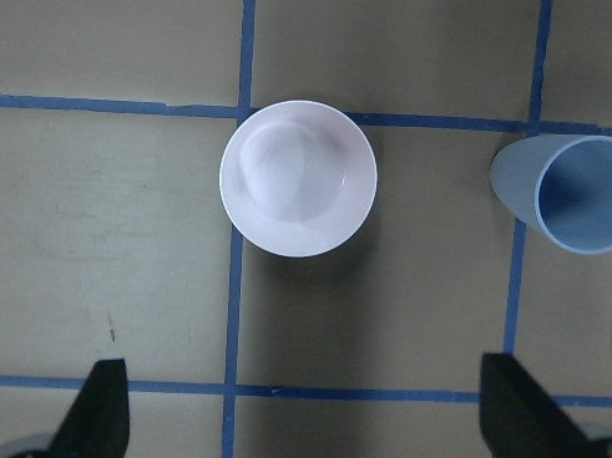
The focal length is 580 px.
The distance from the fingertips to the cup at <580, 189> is 37 cm.
